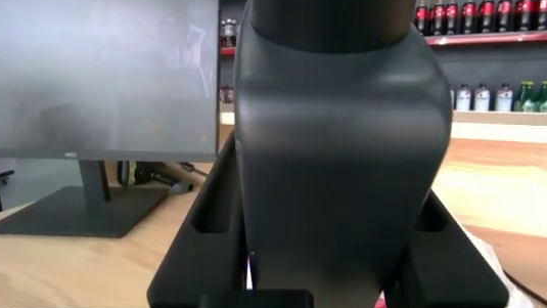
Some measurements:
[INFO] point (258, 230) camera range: 70 millimeters
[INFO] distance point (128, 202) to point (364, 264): 644 millimeters
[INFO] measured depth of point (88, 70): 554 millimeters
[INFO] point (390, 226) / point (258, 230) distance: 27 millimeters
